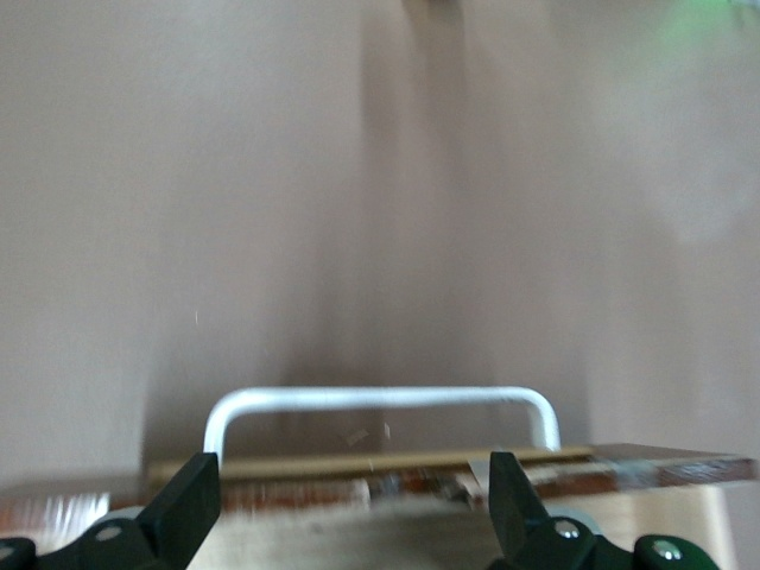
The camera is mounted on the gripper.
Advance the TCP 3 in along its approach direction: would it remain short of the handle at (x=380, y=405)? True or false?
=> true
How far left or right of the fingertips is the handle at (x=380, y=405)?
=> 0.3 in right
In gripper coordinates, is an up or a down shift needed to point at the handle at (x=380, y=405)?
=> down
